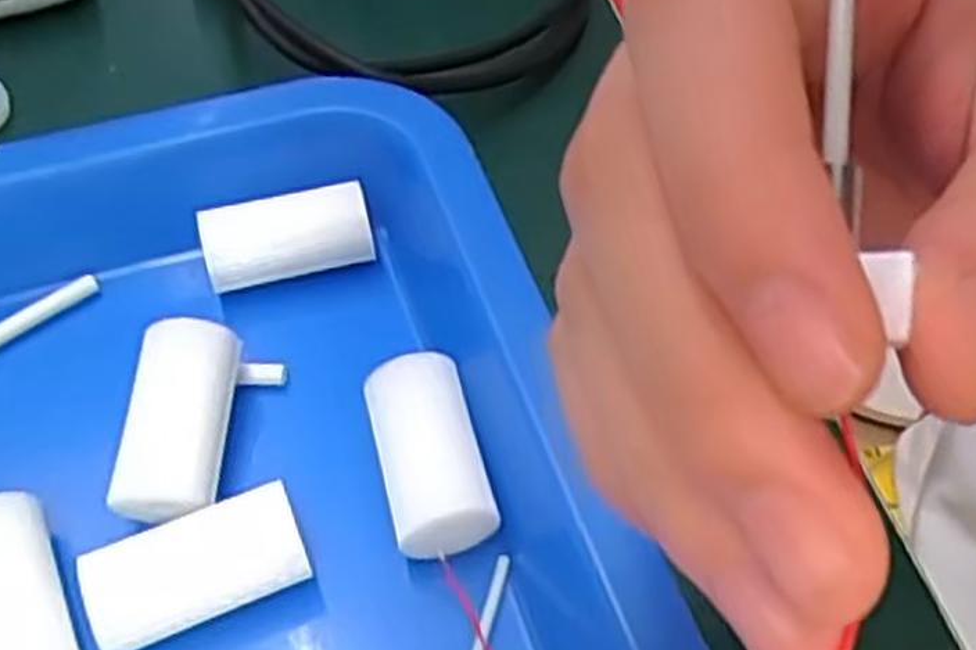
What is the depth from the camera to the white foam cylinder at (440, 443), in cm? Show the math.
Edge pixels: (397, 356), (455, 556)
True size parallel to the image plane ≈ 4.4 cm
Size in the image = √((455 - 397)² + (556 - 356)²) = 208 px
Focal length ≈ 1110 px
Distance = focal length · true size / size in the image = 1110 · 4.4 / 208 = 23.5 cm
